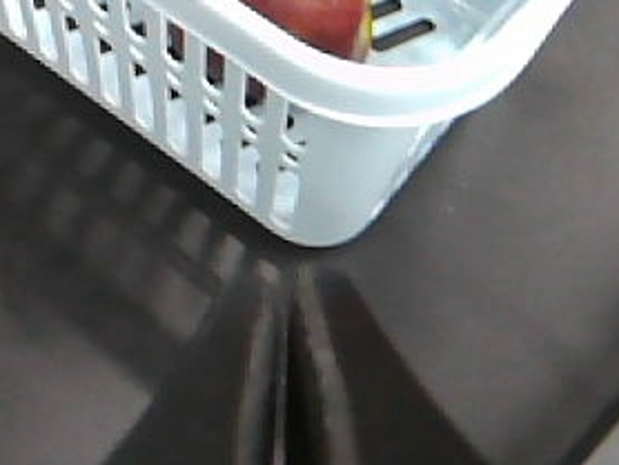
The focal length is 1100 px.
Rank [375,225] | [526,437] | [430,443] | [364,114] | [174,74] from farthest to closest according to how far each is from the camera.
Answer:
[375,225], [526,437], [174,74], [364,114], [430,443]

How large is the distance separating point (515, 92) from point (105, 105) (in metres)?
0.177

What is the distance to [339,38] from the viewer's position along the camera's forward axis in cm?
40.5

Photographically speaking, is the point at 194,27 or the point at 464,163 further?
the point at 464,163

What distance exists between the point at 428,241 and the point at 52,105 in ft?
0.532

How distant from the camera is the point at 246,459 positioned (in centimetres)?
8.3

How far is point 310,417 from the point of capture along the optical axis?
0.097 meters

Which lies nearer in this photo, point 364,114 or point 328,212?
point 364,114

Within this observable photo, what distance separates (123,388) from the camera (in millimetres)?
401

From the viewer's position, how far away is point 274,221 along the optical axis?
414 mm

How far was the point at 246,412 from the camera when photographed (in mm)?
89

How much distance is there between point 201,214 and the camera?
434 mm

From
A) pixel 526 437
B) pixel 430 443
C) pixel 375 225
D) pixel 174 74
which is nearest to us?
pixel 430 443

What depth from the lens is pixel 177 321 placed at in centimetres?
41.4

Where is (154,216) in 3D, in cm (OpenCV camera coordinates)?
(-6.0, -0.6, 43.1)

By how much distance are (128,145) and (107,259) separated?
0.163 feet

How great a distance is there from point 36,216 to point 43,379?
0.210ft

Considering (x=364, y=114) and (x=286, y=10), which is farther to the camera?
(x=286, y=10)

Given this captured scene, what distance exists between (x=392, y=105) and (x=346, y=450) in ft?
0.711

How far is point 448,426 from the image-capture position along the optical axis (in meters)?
0.087

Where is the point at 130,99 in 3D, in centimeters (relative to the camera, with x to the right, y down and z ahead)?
(-6.7, -4.9, 40.9)

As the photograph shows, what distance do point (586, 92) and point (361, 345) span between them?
405 millimetres

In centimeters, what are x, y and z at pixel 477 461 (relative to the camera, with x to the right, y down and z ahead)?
(1.2, 1.7, 8.5)
